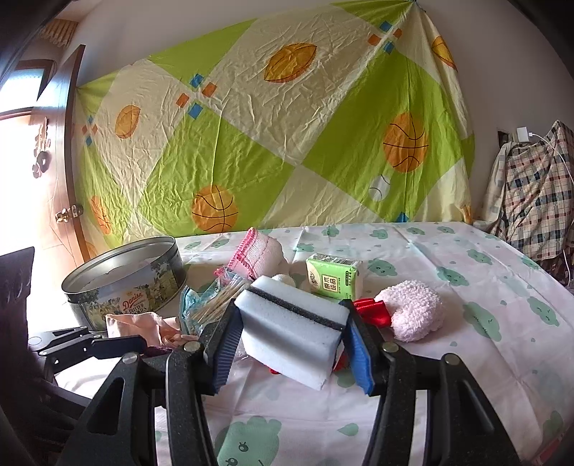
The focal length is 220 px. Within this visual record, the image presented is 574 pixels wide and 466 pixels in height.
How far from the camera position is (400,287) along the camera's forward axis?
21.5 cm

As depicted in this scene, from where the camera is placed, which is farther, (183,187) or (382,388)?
(183,187)

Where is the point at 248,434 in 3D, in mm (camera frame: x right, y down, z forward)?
(-29, 131, 110)

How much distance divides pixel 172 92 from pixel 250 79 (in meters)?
0.25

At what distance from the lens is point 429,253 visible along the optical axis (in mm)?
346

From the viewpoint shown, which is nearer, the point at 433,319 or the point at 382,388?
the point at 382,388

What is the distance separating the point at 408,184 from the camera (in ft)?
1.67

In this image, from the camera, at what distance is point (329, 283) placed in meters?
0.26

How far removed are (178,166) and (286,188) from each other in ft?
1.07

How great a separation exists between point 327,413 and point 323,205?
513mm

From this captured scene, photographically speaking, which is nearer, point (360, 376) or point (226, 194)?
point (360, 376)

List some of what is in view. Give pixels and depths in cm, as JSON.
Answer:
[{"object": "white sponge", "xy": [290, 330], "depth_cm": 9.6}]

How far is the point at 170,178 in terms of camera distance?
0.57m

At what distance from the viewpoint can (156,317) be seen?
19.5cm

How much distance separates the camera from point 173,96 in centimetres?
47.3

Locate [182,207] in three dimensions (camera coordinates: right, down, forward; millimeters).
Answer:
(-322, -119, 601)

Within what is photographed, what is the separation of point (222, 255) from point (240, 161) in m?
0.25

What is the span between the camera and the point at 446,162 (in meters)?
0.45
